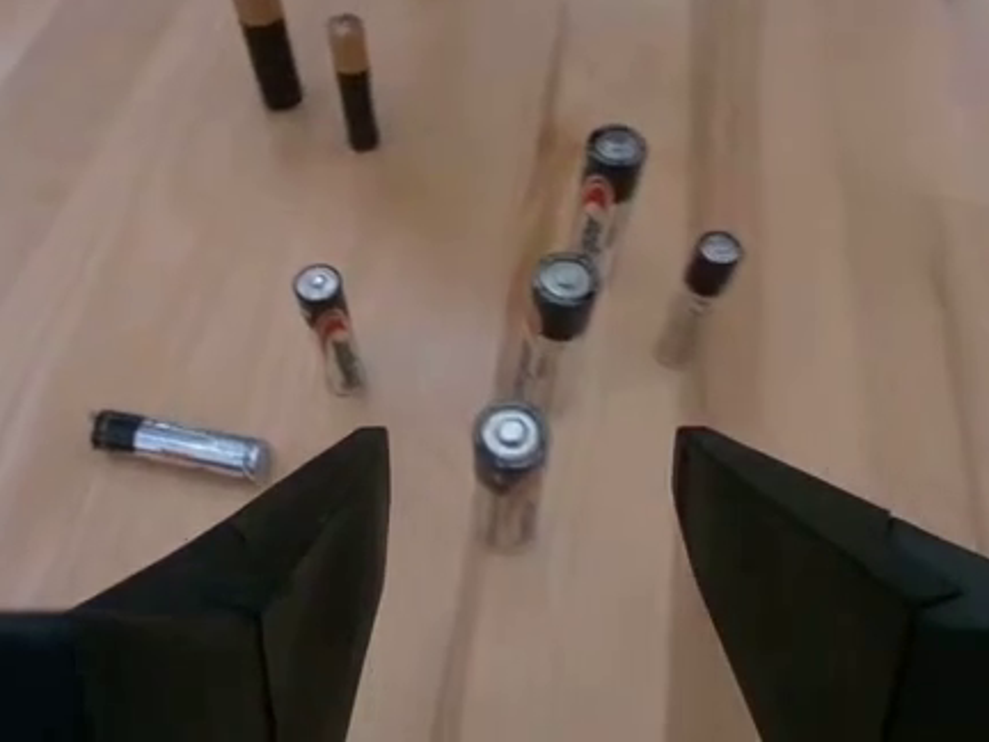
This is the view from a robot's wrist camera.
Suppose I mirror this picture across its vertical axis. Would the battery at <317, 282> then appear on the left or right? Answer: right
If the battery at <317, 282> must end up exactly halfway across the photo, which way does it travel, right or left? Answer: right
